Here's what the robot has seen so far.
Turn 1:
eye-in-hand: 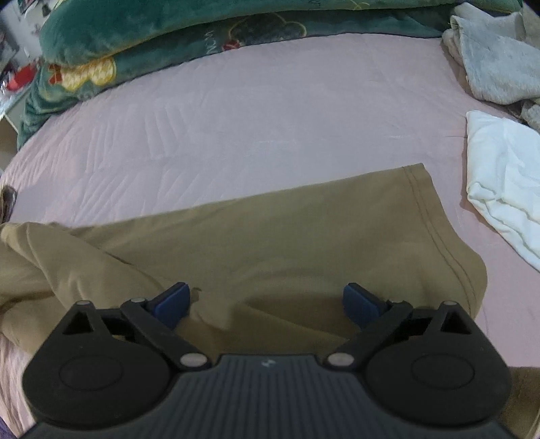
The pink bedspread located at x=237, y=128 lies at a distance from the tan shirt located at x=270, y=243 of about 6.2 inches.
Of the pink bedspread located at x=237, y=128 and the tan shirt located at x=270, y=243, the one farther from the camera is the pink bedspread.
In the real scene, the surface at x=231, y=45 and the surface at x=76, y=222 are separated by 17.9 inches, point to point.
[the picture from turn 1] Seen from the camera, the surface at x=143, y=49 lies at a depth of 15.8 inches.
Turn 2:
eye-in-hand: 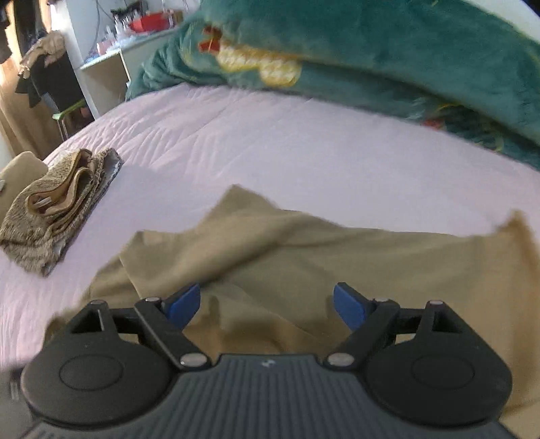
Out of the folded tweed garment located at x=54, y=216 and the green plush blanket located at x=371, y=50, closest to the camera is the folded tweed garment.
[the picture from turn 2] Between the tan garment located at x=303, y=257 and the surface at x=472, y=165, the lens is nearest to the tan garment located at x=303, y=257.
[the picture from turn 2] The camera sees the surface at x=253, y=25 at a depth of 14.1 inches.
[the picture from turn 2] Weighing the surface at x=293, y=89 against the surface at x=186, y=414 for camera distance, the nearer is the surface at x=186, y=414.
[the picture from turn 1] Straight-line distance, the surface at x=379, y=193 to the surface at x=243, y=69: 12.9 inches.
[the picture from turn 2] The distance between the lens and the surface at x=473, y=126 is 13.1 inches.
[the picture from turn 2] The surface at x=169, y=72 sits 22.6 inches from the camera.
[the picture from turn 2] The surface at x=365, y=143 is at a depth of 13.9 inches.
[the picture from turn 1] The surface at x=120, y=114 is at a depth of 14.7 inches.
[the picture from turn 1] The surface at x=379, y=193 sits 7.1 inches from the camera.
